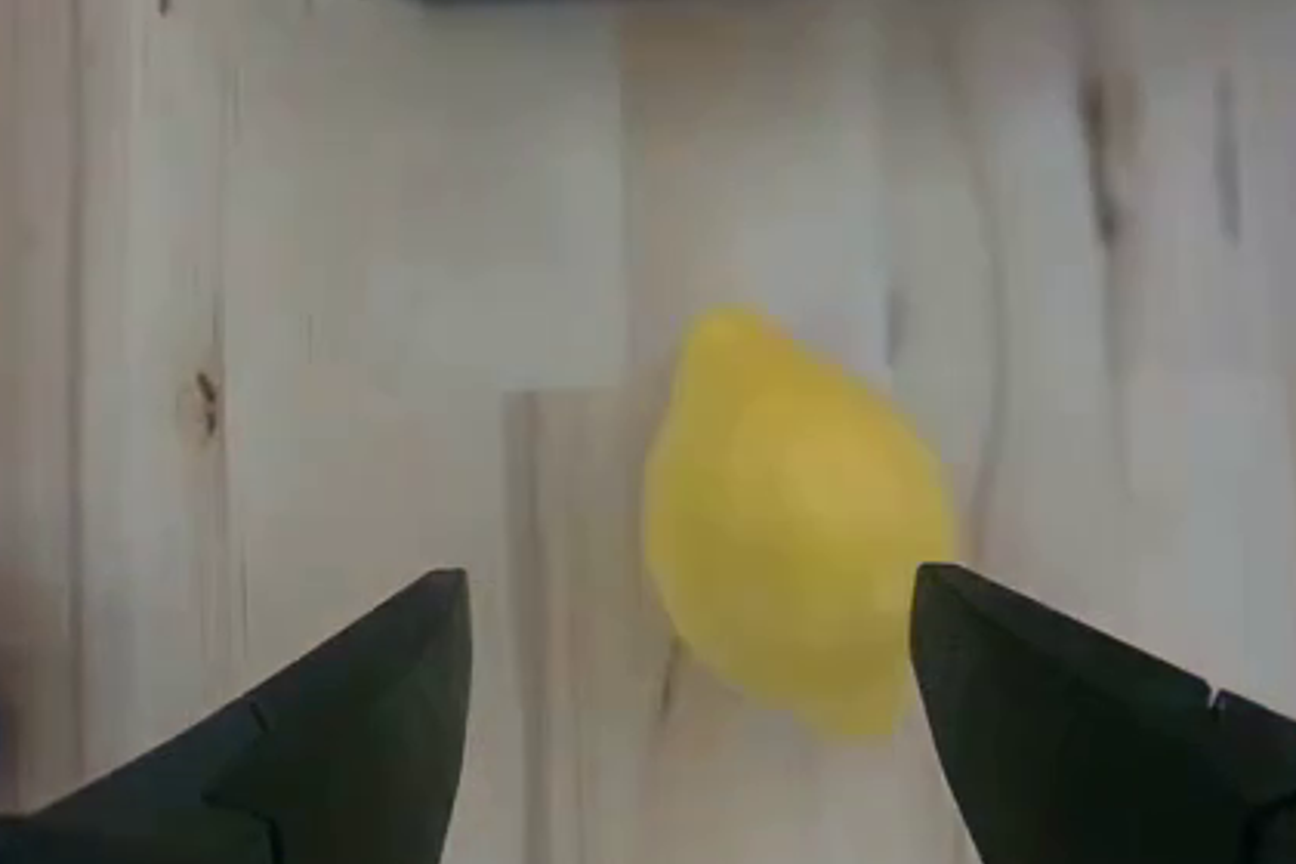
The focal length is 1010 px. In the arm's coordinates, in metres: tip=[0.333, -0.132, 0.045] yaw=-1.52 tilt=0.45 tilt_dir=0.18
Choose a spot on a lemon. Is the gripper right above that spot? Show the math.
Lemon: pixel (797, 563)
Where the gripper would land: (683, 572)
Gap right in the picture: about 0.014 m
Gap up in the picture: about 0.003 m
Picture right, in the arm's axes = (cos(yaw), sin(yaw)) = (cos(-1.52), sin(-1.52)) = (0.051, -0.999)
Picture up, in the arm's axes = (-sin(yaw), cos(yaw)) = (0.999, 0.051)
Move = gap right * picture right + gap up * picture up = 0.014 * (0.051, -0.999) + 0.003 * (0.999, 0.051) = (0.004, -0.014) m
New position = tip + move = (0.333, -0.132) + (0.004, -0.014) = (0.337, -0.146) m
Length of the move = sqrt(0.004^2 + (-0.014)^2) = 0.015 m
Lined up (within 0.02 m)? 0.015 < 0.02, so yes
